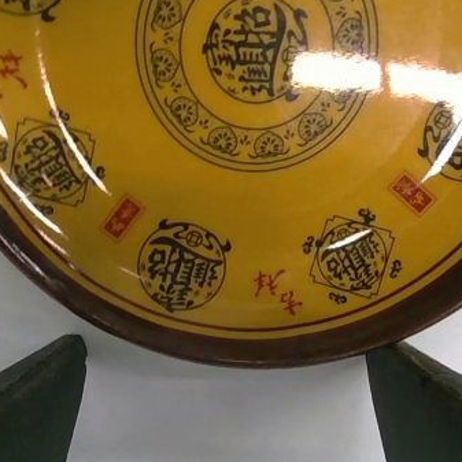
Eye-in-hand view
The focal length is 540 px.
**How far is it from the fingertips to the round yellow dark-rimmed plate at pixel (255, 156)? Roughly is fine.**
approximately 5 cm

